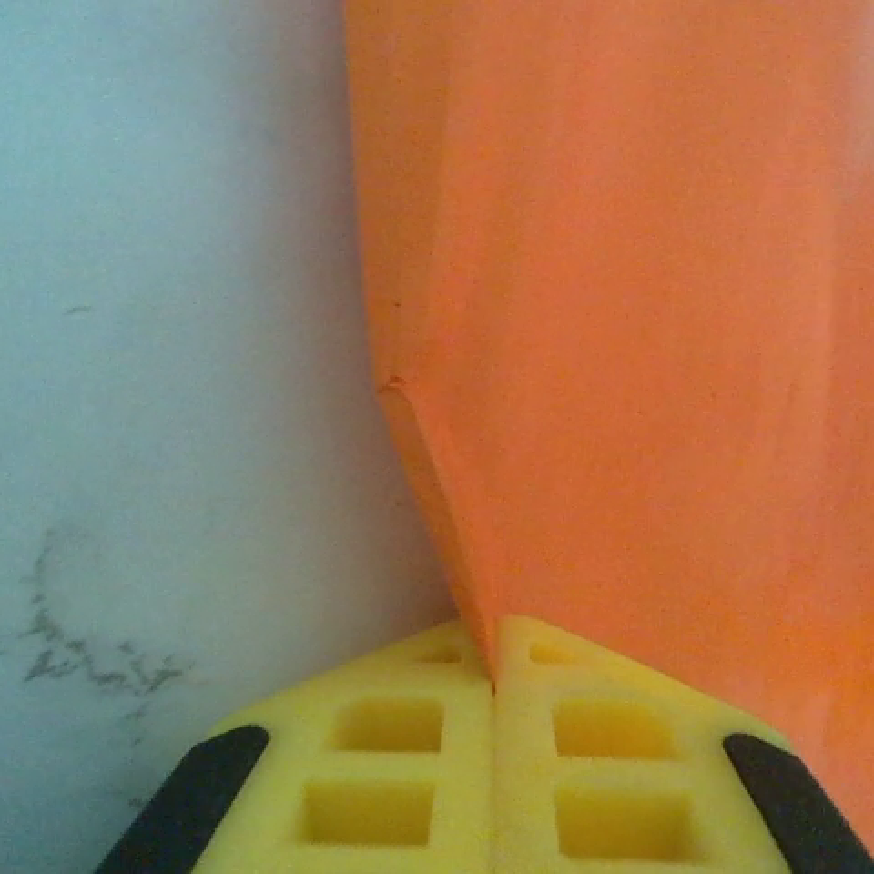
What's the approach-axis offset to the paper at column 674, row 328 from the fingertips?
49 mm
L/R offset to the paper at column 674, row 328 from the tips?
Right 30 mm
